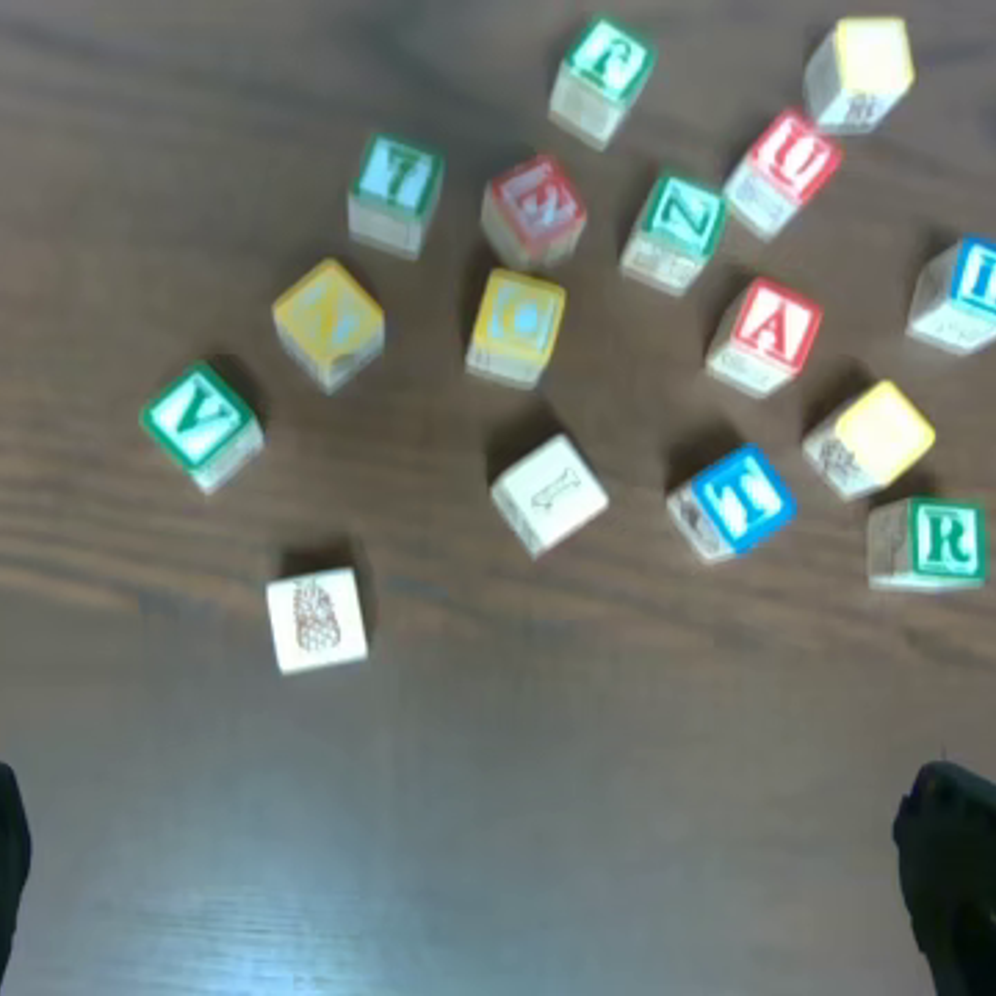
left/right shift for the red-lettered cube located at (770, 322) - 12.1 cm right
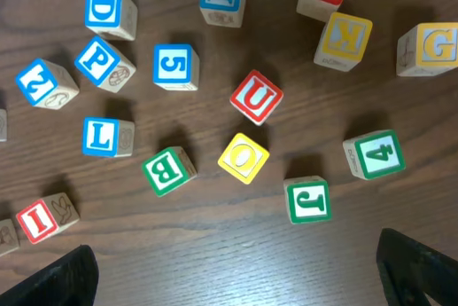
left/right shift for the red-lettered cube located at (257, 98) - 2.2 cm right
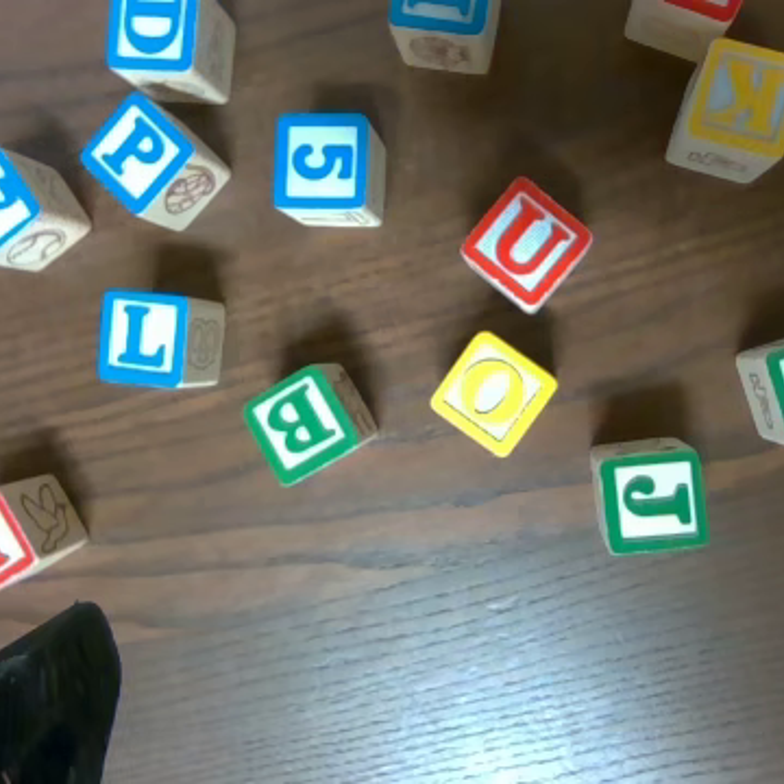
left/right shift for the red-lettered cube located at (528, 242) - 2.6 cm right
